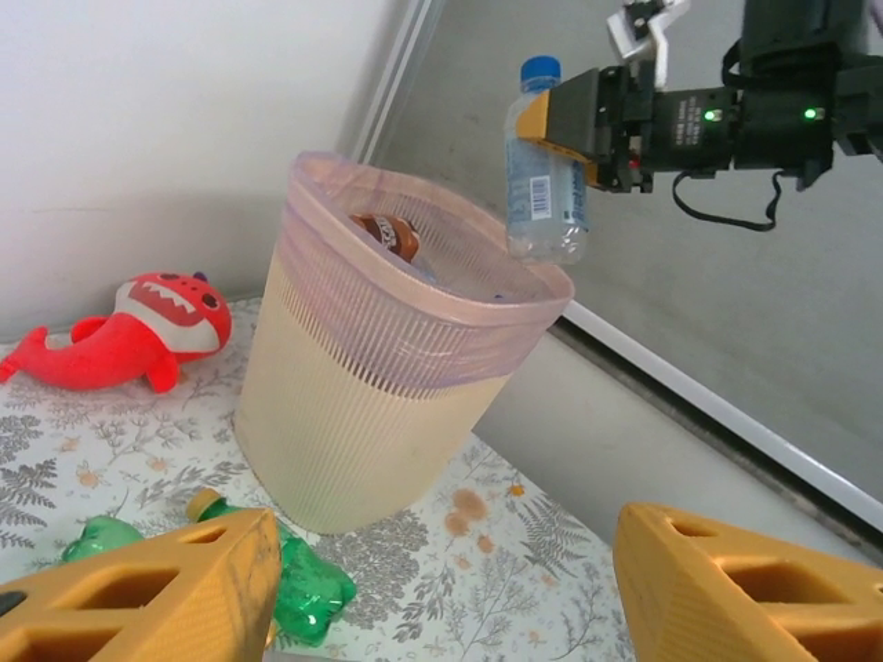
Are you pointing at the held bottle @ [545, 174] closely enough that the miss is under 50mm? Format: JSON
=> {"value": false}
Is the bin @ [359, 400] less than 500mm away from the gripper tips or not? Format: JSON
=> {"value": true}
How far ahead of the fingertips, along the approach axis, is the held bottle @ [545, 174] (millimetres)? A rough figure will do. Format: JSON
=> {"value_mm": 344}
